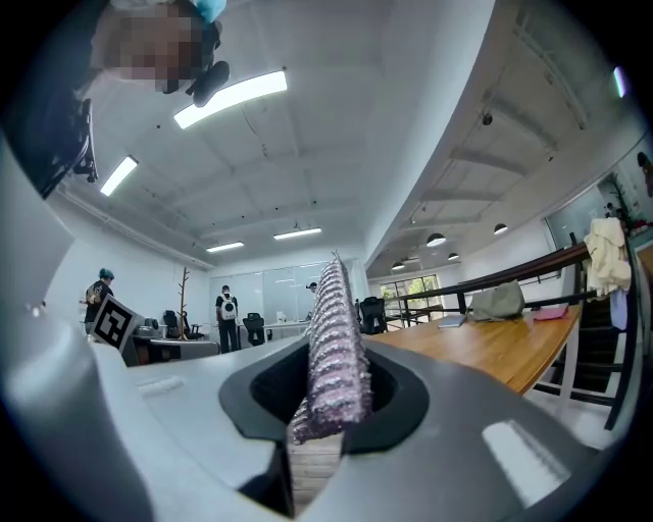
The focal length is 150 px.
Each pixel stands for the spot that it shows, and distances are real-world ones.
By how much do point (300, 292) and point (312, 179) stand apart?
304.6cm

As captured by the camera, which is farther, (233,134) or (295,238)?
(295,238)

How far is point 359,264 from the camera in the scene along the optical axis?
4533 millimetres

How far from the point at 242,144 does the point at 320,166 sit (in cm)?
160.0

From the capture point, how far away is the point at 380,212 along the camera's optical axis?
2784 mm

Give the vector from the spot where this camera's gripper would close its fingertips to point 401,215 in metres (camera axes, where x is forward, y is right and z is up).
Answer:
(2.019, 1.121, 0.747)

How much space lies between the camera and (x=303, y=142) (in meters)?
2.381

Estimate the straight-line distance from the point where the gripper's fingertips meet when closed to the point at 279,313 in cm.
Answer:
392.8

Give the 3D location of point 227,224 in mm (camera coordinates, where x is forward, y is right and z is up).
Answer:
(4149, -3036, 1132)

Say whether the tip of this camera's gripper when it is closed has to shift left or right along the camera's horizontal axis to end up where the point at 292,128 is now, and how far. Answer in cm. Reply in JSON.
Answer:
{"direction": "left", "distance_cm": 57.7}

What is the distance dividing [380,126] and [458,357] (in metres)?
2.828

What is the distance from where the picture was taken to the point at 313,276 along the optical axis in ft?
14.997

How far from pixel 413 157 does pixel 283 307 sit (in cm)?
448.3

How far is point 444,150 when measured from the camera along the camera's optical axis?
3.316 feet

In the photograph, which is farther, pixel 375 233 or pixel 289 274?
pixel 289 274

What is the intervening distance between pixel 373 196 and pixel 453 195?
9.965ft

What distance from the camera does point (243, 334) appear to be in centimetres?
385.6

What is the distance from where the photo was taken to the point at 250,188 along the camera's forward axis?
3.171m

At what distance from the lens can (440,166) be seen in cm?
120.3

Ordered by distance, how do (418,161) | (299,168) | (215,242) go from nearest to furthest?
(418,161) < (299,168) < (215,242)

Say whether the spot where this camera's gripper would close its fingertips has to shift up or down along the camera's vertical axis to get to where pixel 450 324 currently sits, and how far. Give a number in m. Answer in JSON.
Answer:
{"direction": "down", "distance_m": 0.341}

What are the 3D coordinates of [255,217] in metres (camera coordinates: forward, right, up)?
(4.131, -2.059, 1.281)

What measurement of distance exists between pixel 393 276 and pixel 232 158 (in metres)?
6.268

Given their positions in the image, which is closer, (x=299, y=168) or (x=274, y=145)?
(x=274, y=145)

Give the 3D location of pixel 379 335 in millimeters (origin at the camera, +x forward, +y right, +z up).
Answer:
(1003, 369, -525)

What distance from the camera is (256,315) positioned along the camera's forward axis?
3191 mm

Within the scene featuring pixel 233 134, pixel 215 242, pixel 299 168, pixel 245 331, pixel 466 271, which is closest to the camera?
pixel 233 134
